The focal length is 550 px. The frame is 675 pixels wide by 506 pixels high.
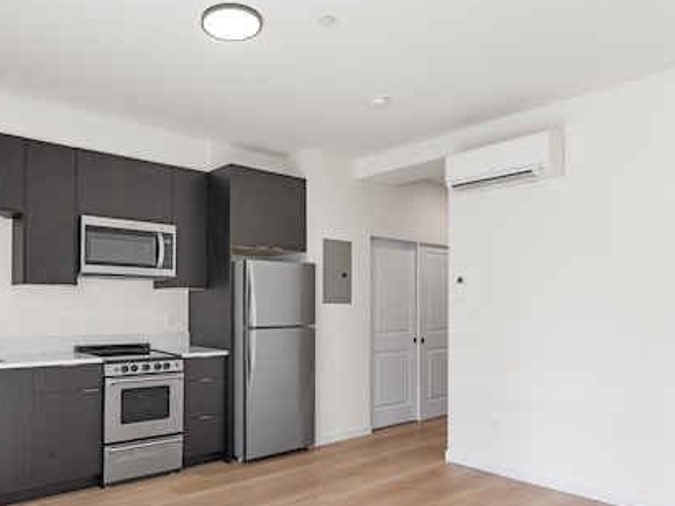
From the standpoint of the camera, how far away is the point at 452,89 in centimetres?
390

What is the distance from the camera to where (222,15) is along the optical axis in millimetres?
2741

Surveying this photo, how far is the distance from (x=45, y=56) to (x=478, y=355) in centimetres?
368

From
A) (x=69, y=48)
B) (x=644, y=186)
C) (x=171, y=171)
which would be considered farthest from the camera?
(x=171, y=171)

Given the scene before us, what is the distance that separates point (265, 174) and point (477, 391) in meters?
2.50

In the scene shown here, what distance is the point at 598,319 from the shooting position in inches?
152

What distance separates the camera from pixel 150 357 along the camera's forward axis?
3934mm

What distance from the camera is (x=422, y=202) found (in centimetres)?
638

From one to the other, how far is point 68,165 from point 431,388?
4.44 m

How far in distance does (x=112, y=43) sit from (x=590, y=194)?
3.16m

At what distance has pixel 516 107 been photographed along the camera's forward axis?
4.27 metres

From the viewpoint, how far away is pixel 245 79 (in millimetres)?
3579

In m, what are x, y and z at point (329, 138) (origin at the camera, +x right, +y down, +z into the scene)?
(-0.09, -0.97, 4.90)

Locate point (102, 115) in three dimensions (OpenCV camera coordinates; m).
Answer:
(-1.82, -1.06, 4.20)

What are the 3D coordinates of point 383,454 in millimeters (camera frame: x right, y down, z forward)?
(389, 1741, 4694)

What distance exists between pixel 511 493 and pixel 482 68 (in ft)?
9.13

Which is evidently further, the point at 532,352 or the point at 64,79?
the point at 532,352

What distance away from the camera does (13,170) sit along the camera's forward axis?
3.56 metres

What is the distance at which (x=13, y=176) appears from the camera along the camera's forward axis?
11.7ft

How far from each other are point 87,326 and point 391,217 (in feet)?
10.7

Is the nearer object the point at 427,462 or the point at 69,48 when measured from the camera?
the point at 69,48

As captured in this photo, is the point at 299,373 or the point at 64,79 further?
the point at 299,373

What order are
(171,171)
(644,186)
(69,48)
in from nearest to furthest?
(69,48), (644,186), (171,171)
